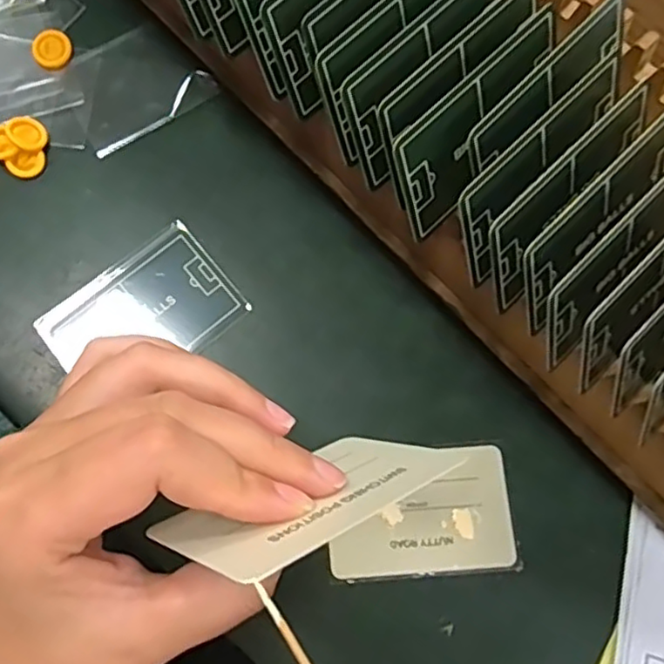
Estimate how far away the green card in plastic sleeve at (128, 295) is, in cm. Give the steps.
Endpoints: (64, 371), (216, 263)
Real size ≈ 9.1 cm
Size in pixels = √((216 − 64)² + (371 − 263)²) = 186 px
Focal length ≈ 640 px
Depth = focal length × real size ÷ size in pixels = 640 × 9.1 ÷ 186 = 31.3 cm
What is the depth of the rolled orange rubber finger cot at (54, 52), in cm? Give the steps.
Endpoints: (30, 50), (73, 50)
Real size ≈ 2.3 cm
Size in pixels = 73 − 30 = 43 px
Depth = focal length × real size ÷ size in pixels = 640 × 2.3 ÷ 43 = 34.2 cm
